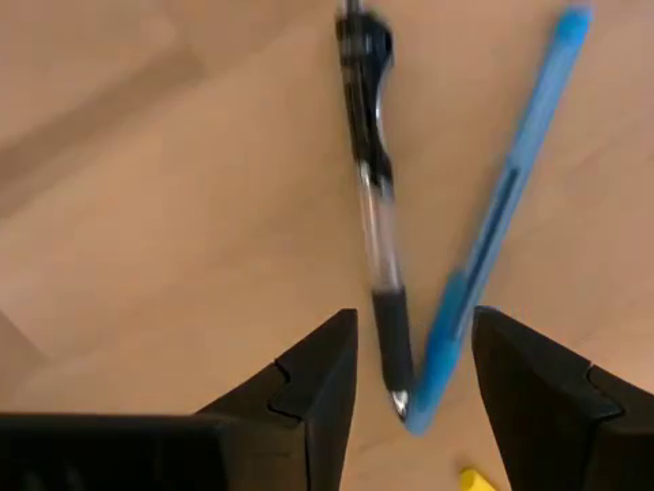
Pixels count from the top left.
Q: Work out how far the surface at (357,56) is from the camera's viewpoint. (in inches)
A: 5
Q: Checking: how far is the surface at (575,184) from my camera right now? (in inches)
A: 5
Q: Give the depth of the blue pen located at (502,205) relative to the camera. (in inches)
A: 5
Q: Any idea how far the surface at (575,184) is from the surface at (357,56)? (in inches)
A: 3
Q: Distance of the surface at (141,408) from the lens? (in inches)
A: 6
